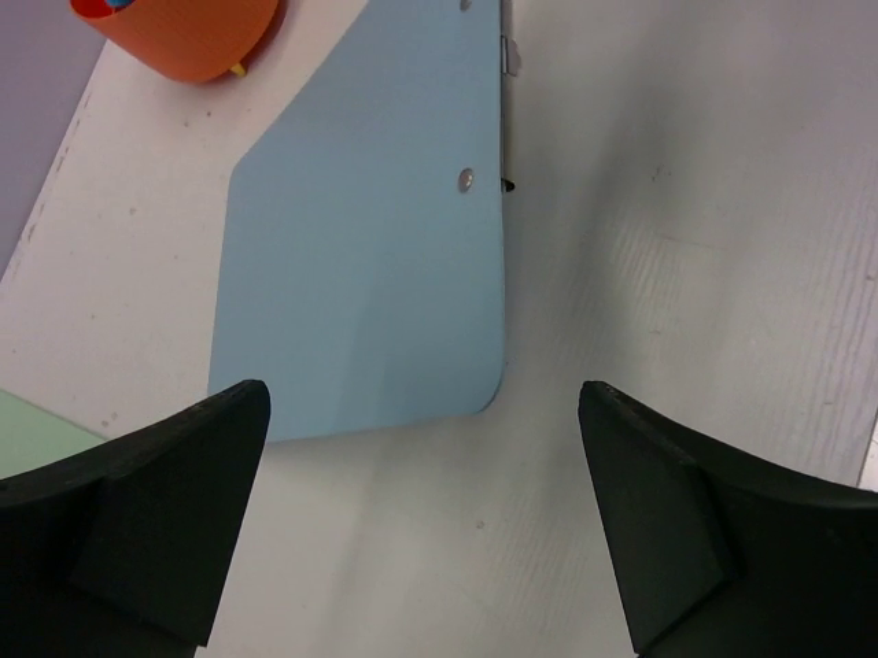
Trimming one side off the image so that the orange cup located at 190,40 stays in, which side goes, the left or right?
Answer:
right
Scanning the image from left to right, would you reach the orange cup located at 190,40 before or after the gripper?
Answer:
before
